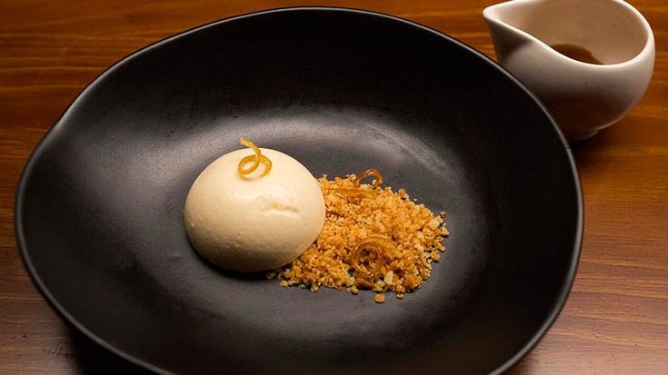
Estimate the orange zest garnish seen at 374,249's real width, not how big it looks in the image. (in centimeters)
1.5
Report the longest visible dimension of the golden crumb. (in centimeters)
8.4
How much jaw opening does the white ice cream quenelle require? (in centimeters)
6.3
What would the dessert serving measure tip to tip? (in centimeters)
12.1
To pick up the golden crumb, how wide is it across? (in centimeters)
6.0
